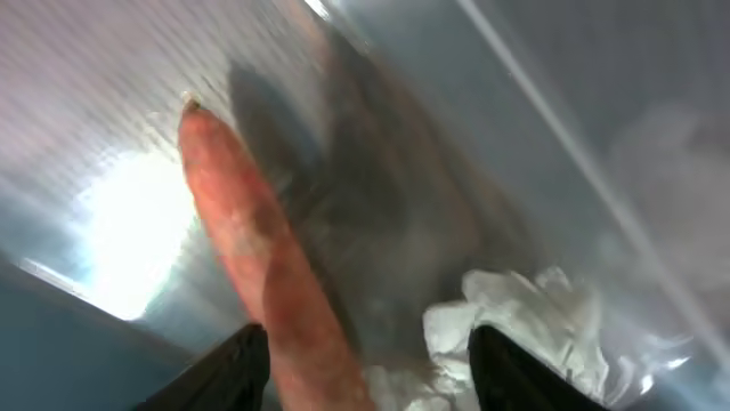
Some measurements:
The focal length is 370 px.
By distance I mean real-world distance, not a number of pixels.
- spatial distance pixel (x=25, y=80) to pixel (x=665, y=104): 7.4 inches.
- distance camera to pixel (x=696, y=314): 6.4 inches.
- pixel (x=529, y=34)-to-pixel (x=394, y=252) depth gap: 1.2 inches.
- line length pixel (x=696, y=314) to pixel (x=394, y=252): 5.7 inches.
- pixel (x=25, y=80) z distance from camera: 3.9 inches.
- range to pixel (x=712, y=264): 5.9 inches.
